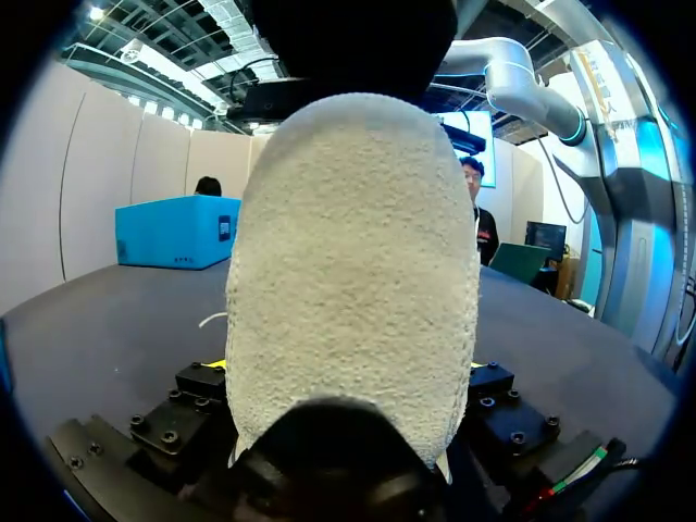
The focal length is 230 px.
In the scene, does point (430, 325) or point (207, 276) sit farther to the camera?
point (207, 276)

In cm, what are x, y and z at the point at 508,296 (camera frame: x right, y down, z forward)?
(26.0, 4.8, 30.1)

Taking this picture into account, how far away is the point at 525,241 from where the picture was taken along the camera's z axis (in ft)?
6.709

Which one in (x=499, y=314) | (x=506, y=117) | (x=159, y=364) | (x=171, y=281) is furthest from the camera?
(x=506, y=117)

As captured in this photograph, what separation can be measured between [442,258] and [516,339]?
8.03 inches

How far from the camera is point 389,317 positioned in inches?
1.84

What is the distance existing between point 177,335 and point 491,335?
0.294 meters

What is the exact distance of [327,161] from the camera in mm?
52

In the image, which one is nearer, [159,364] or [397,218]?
[397,218]

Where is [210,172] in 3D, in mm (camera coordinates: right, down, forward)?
(-1543, -1067, 2133)

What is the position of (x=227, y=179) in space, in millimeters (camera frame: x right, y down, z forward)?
(-1405, -1024, 2343)

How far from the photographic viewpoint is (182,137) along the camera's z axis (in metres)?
1.660

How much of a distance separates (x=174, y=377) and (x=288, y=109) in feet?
0.580

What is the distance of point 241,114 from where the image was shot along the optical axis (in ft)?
0.319

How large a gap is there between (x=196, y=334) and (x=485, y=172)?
1.905m

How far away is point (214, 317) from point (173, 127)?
2477mm

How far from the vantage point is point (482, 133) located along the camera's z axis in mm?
1354

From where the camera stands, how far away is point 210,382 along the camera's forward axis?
0.191 ft

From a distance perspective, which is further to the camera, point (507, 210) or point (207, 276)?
point (507, 210)

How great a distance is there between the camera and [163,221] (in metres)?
0.345

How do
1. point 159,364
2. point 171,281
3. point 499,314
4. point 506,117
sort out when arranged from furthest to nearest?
point 506,117 > point 171,281 > point 499,314 > point 159,364

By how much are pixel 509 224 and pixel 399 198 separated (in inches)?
107.43

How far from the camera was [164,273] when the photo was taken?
336 mm
